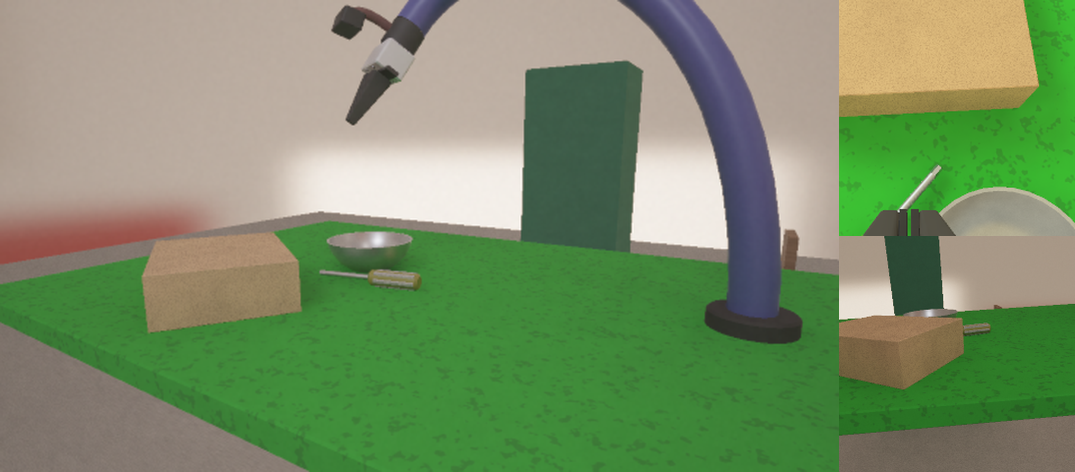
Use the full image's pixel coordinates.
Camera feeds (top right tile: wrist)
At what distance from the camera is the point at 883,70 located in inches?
11.98

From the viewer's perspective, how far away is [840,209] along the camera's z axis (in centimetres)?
33.5

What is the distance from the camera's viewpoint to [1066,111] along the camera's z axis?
384mm

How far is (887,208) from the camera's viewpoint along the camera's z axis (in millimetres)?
340

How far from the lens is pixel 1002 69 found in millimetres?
316

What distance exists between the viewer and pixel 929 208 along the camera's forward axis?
1.130 feet

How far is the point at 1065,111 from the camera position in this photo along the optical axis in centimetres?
38.4

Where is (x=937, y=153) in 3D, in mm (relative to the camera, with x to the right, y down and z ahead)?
(-19, 34, 358)

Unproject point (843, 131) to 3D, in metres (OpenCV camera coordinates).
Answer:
(-0.110, 0.014, 0.353)

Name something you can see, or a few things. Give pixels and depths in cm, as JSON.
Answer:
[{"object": "box", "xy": [905, 24], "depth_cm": 31.8}]

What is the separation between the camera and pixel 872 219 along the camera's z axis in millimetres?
336
